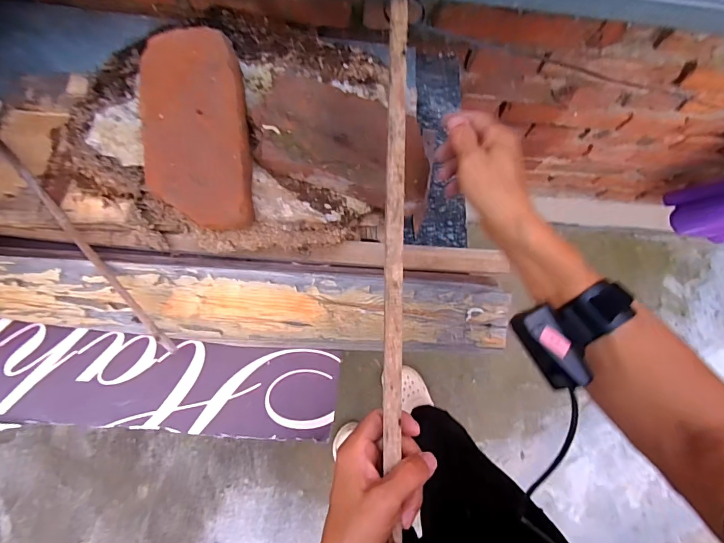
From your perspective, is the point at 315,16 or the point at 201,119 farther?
the point at 315,16

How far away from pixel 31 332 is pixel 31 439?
0.985m

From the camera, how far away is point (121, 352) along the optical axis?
482 mm

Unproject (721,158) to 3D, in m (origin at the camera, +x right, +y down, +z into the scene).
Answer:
(0.845, -0.266, 0.941)

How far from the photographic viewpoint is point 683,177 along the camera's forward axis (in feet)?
3.416

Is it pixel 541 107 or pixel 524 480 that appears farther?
pixel 524 480

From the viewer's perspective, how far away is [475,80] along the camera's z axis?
708 millimetres

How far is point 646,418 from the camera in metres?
0.301

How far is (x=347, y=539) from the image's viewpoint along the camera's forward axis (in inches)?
11.73

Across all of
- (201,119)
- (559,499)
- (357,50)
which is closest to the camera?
(201,119)

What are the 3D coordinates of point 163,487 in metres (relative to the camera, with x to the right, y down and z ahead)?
(-0.587, 0.637, 1.177)

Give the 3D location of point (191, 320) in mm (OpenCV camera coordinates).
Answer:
(-208, 59, 487)

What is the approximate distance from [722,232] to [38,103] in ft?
4.248

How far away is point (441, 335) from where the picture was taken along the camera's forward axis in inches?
20.55

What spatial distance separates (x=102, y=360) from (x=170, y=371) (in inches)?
3.13

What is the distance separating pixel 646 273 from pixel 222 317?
4.989ft

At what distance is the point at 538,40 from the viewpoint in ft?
2.020

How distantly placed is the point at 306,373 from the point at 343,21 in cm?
50.7

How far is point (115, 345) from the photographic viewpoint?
0.483 m

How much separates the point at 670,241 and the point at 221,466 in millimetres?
1706

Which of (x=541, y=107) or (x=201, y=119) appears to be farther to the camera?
(x=541, y=107)

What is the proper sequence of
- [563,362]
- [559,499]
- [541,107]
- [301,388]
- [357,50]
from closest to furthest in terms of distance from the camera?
[563,362] < [301,388] < [357,50] < [541,107] < [559,499]

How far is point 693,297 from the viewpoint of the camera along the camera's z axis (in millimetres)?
1439
